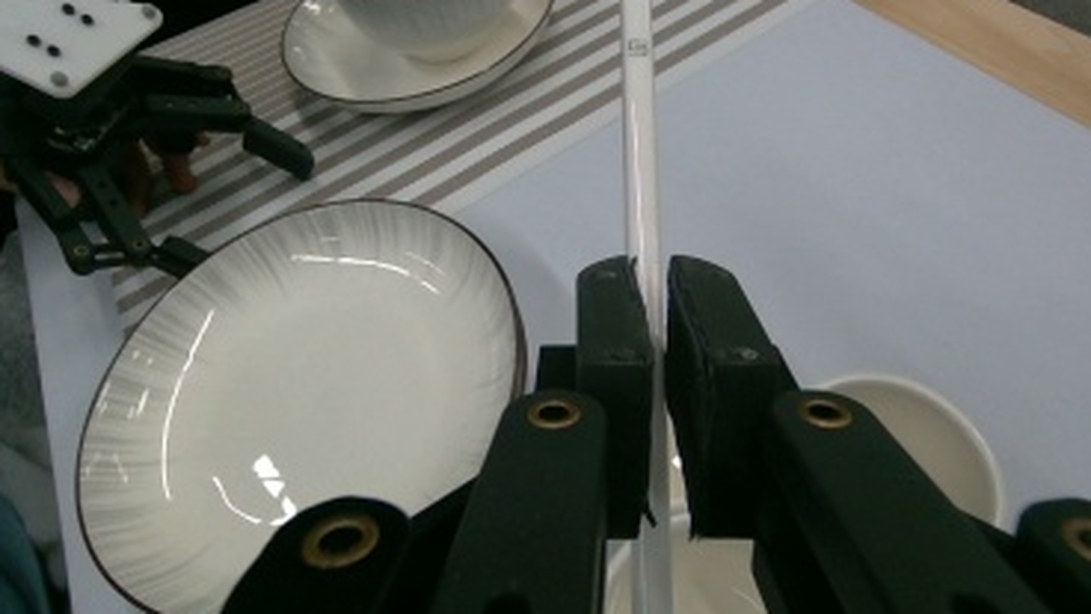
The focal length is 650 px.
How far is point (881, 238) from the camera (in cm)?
30.2
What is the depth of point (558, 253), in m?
0.324
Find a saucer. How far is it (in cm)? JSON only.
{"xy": [342, 66], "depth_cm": 42.0}
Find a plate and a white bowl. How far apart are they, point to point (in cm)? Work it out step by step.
Plate: at (318, 372), depth ≈ 29.1 cm
White bowl: at (434, 22), depth ≈ 35.5 cm
Difference in the image plane ≈ 18.7 cm
Depth difference = 35.5 − 29.1 = 6.4 cm
Straight-line distance = √(difference in the image plane² + depth difference²) = √(18.7² + 6.4²) = 19.8 cm
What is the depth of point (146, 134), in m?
0.333
